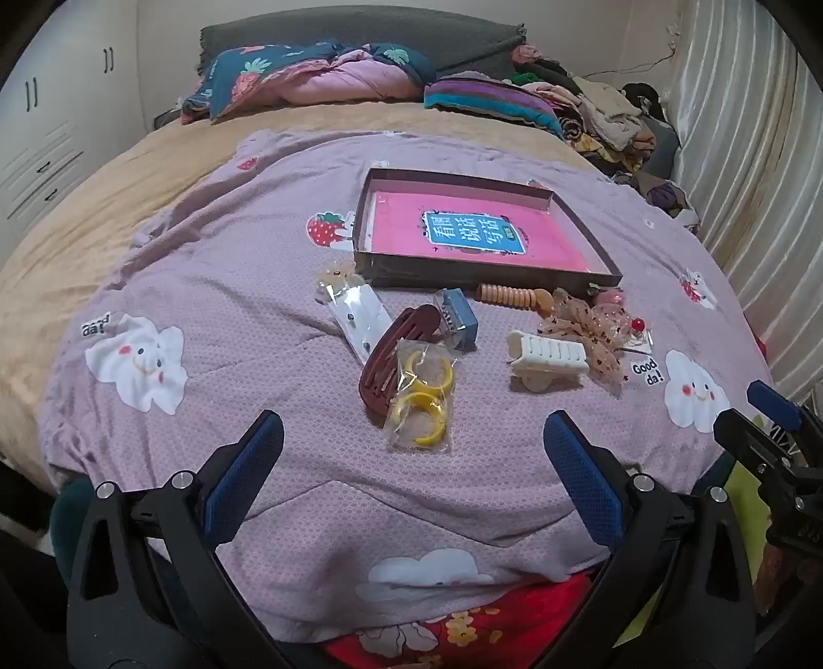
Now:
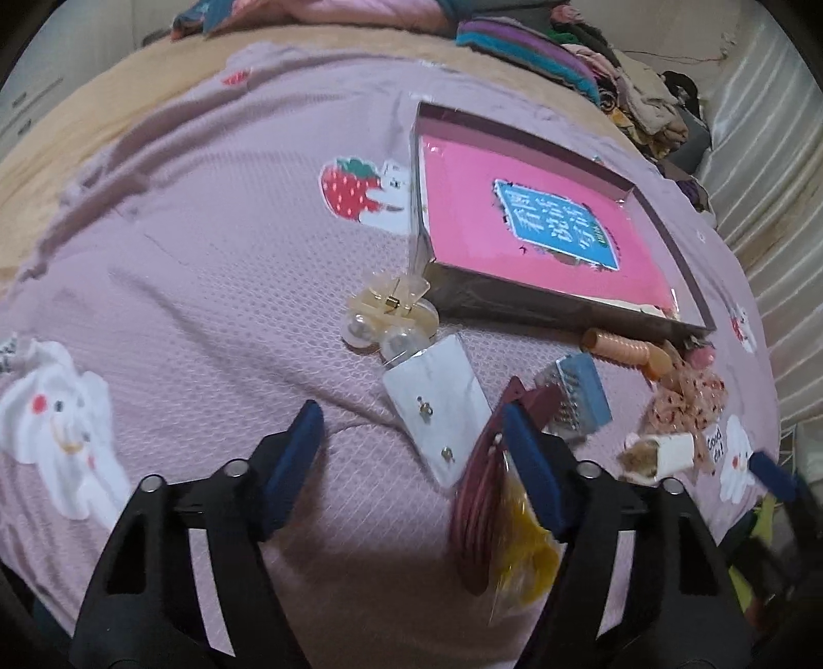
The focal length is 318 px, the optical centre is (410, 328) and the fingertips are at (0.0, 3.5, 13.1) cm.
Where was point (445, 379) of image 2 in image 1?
[364, 306]
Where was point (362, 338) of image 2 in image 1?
[324, 295]
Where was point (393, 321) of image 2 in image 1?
[337, 282]
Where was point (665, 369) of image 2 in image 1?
[551, 304]
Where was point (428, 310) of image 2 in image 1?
[359, 278]
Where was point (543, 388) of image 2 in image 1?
[422, 306]
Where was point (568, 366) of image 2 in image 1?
[442, 296]
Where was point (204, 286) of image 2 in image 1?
[241, 279]
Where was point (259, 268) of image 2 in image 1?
[271, 271]
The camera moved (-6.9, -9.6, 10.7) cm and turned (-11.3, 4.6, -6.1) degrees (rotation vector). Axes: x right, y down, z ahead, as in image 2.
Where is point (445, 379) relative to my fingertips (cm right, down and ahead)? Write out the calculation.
Same point in image 1: (364, 306)
Lens distortion: small
Corrected for the turn = (364, 306) rotated by (11.3, -4.6, 6.1) degrees = (342, 234)
Parallax in y = 234 - 379 = -145 px
Pixels from centre = 234 - 328 = -94 px
Depth = (focal length * move down - pixels from centre * move ahead) / parallax = (318 * (-9.6) - (-94) * 10.7) / (-145) = (-3052.8 - (-1005.8)) / (-145) = -2047 / (-145) = 14.1 cm
Right of the camera = (x - centre x) * depth / focal length = (445 - 410) * 14.1 / 318 = 1.6 cm
Down from the camera = (y - centre y) * depth / focal length = (379 - 328) * 14.1 / 318 = 2.3 cm
Offset = (right, down, depth) - fingertips = (1.6, 2.3, 14.1) - (0.0, 3.5, 13.1) = (1.6, -1.2, 1.0) cm
Between the fingers? maybe
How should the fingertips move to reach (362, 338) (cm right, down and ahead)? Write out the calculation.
Same point in image 1: (324, 295)
Lens distortion: small
Corrected for the turn = (324, 295) rotated by (11.3, -4.6, 6.1) degrees = (299, 217)
Parallax in y = 217 - 338 = -121 px
Pixels from centre = 217 - 328 = -111 px
Depth = (focal length * move down - pixels from centre * move ahead) / parallax = (318 * (-9.6) - (-111) * 10.7) / (-121) = (-3052.8 - (-1187.7)) / (-121) = -1865.1 / (-121) = 15.4 cm
Right of the camera = (x - centre x) * depth / focal length = (362 - 410) * 15.4 / 318 = -2.3 cm
Down from the camera = (y - centre y) * depth / focal length = (338 - 328) * 15.4 / 318 = 0.5 cm
Offset = (right, down, depth) - fingertips = (-2.3, 0.5, 15.4) - (0.0, 3.5, 13.1) = (-2.3, -3.0, 2.3) cm
Between the fingers? no
